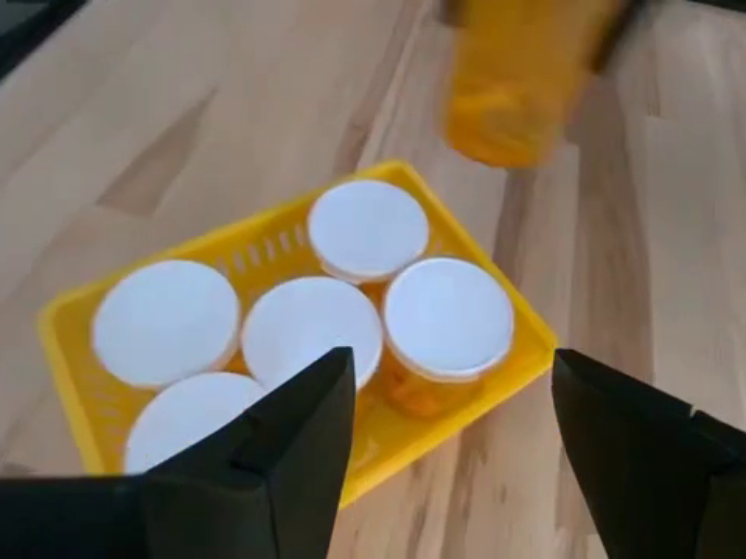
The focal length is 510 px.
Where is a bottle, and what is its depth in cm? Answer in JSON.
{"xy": [530, 39], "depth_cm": 12.7}
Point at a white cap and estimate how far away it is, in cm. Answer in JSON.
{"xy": [163, 334], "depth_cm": 16.1}
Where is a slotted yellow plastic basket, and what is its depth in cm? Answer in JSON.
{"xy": [257, 249], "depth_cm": 20.6}
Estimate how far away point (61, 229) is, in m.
0.256
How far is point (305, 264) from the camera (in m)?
0.220
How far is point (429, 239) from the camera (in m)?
0.212
